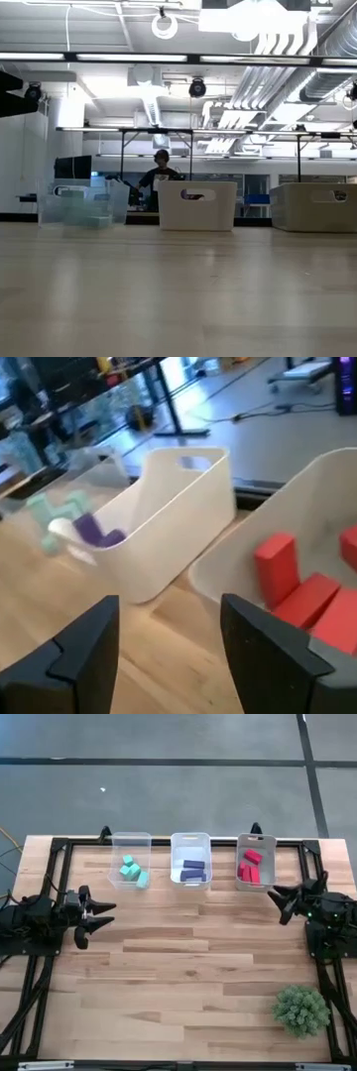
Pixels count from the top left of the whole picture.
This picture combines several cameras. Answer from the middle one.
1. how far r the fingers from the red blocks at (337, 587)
0.208 m
